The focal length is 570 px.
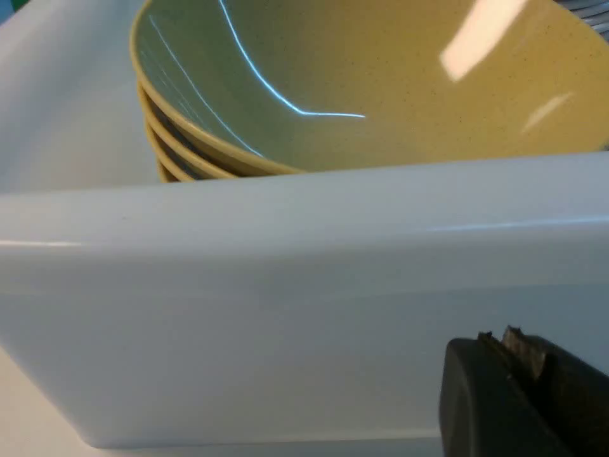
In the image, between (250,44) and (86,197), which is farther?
(250,44)

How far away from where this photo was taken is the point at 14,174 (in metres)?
0.230

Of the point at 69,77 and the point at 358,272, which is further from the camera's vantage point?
the point at 69,77

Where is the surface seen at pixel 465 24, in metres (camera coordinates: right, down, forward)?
(0.091, -0.116, 0.332)

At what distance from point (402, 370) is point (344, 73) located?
7.99 inches

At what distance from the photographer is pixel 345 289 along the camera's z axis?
0.142m

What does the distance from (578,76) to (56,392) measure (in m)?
0.269

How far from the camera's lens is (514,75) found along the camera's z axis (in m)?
0.310

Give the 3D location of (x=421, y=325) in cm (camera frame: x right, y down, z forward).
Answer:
(3.7, 3.1, 18.6)

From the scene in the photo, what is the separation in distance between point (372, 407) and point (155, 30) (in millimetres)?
188

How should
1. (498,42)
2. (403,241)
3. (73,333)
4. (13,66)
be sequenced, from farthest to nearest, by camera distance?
(498,42) → (13,66) → (73,333) → (403,241)

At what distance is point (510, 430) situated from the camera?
87 mm

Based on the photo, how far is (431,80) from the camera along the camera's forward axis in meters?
0.340

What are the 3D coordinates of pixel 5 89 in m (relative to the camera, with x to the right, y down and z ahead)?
(-0.125, -0.058, 0.236)

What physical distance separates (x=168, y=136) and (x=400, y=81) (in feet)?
0.553

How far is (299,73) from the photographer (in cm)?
34.1

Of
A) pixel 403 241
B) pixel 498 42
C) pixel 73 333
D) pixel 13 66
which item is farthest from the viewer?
pixel 498 42

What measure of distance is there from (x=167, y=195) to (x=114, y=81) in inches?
9.18

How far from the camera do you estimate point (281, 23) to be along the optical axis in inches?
13.14

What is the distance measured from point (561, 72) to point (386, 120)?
3.77 inches

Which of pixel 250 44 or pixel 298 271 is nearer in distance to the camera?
pixel 298 271

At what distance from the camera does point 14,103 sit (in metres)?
0.237

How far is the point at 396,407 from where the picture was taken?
225 millimetres
